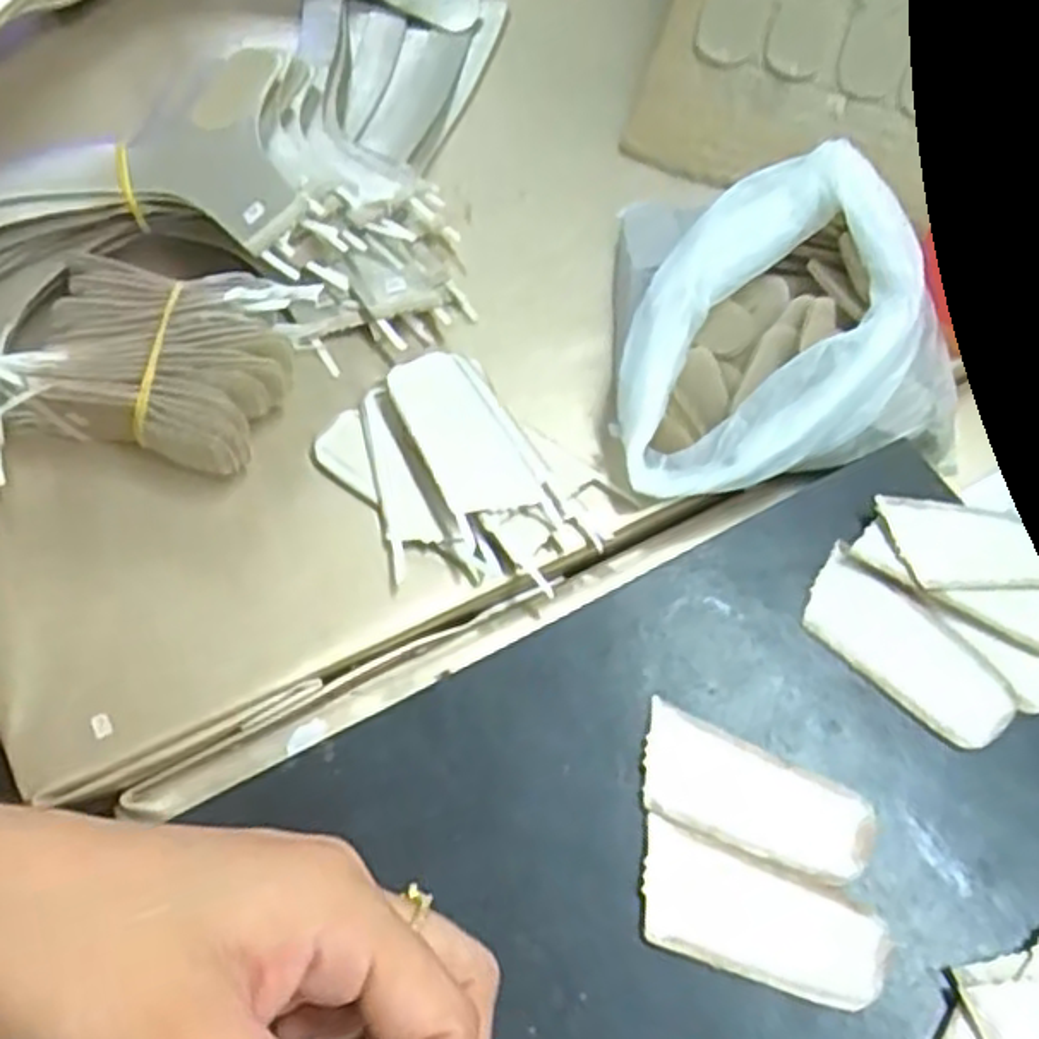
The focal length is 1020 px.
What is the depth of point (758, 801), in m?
0.301
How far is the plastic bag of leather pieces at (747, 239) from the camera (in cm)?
37.1
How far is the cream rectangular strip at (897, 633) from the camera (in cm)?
32.3
